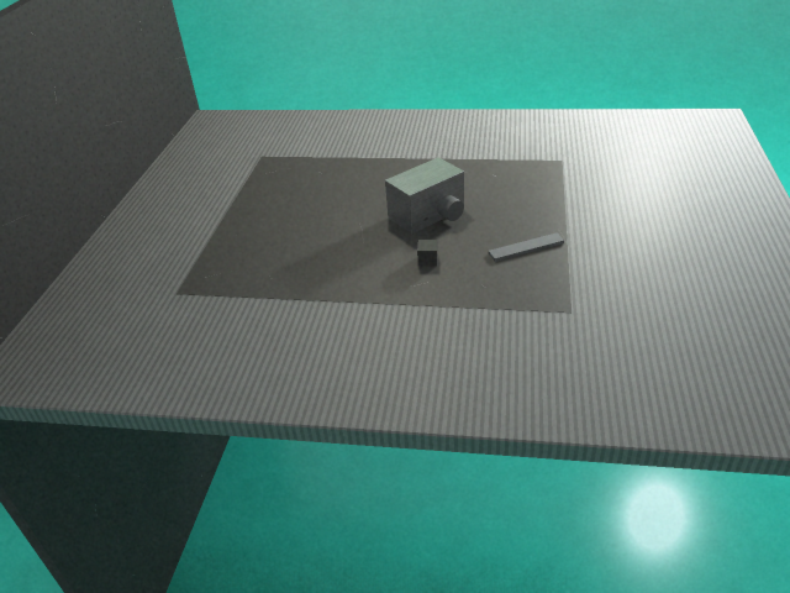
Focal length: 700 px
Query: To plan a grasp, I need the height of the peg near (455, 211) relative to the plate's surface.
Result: 24 millimeters.
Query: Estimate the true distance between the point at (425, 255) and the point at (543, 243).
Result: 182 millimeters.
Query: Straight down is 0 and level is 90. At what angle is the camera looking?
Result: 51 degrees.
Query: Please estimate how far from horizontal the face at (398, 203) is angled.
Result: 90 degrees.
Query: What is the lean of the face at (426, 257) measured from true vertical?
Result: 1 degree.
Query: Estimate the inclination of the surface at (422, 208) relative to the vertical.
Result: 0 degrees.
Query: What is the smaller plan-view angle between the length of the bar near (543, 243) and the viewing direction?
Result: 74 degrees.
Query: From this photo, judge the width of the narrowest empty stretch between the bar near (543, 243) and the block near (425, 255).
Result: 76 millimeters.
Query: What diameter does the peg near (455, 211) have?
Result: 35 millimeters.
